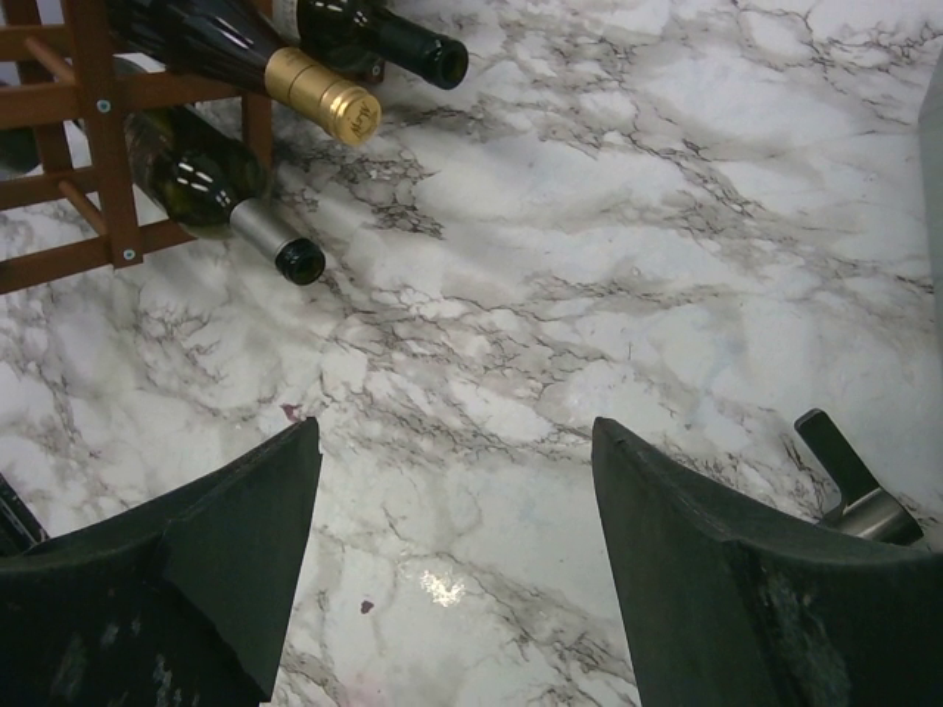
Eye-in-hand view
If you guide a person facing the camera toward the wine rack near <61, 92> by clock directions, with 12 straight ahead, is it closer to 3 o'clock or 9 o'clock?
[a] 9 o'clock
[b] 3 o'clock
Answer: b
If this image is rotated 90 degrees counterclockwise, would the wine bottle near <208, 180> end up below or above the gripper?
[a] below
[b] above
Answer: a
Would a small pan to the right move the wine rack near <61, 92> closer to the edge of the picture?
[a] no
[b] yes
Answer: b
